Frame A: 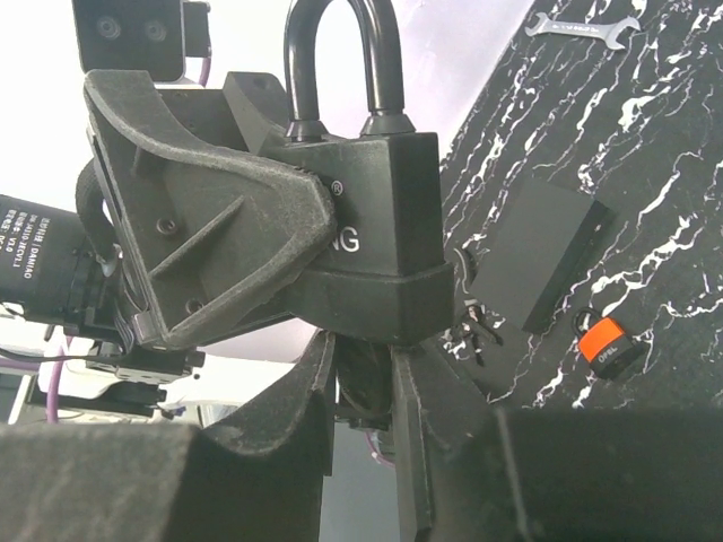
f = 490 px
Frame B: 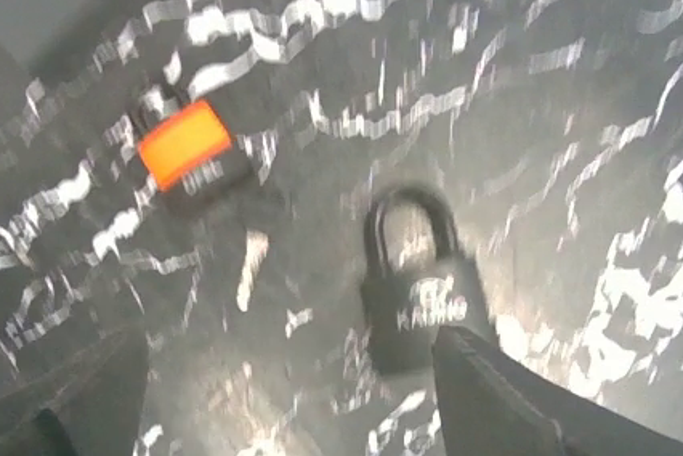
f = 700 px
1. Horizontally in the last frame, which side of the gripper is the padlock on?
left
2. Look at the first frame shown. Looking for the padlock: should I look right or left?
right
